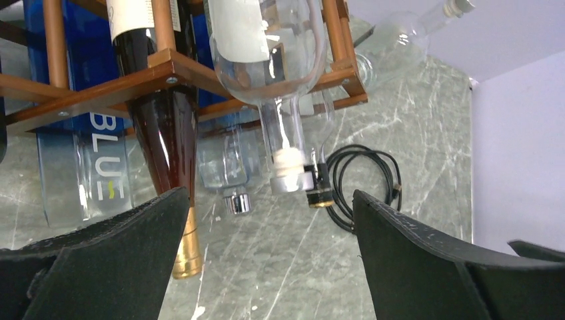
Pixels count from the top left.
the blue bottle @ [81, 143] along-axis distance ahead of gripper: 10.4 centimeters
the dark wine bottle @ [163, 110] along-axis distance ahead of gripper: 11.4 centimeters
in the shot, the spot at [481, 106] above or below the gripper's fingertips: Above
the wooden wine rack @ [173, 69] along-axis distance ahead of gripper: 8.6 centimeters
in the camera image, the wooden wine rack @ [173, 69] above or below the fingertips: Above
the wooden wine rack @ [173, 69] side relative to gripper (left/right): Left
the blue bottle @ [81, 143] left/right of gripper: Left
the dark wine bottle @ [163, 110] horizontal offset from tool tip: 10.0 centimeters left
